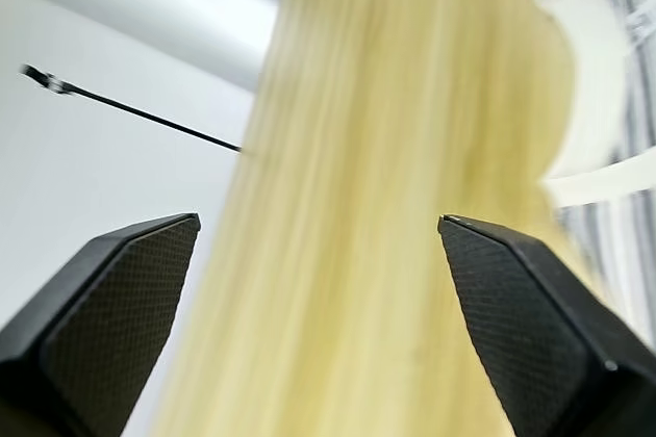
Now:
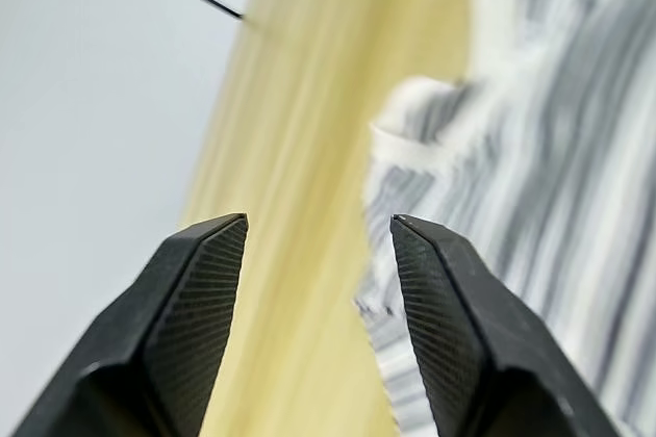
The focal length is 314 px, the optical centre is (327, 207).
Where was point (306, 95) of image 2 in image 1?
[309, 212]
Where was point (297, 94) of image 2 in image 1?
[301, 211]
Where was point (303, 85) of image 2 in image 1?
[306, 205]
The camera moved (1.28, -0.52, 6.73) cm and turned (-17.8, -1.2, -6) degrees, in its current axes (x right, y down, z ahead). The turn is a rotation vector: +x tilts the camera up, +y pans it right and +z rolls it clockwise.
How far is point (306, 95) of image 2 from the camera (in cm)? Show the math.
Match in image 1: (309, 212)
Lens distortion: small
With the camera's turn undone = (309, 212) rotated by (17.8, 1.2, 6) degrees = (320, 110)
Shift in y = 110 - 95 = 15 px
Pixels from centre = 110 - 207 = -97 px
Depth = (focal length × move down - pixels from centre × move ahead) / shift = (314 × (-0.52) - (-97) × 6.73) / 15 = (-163.28 - (-652.81)) / 15 = 489.53 / 15 = 32.6 cm
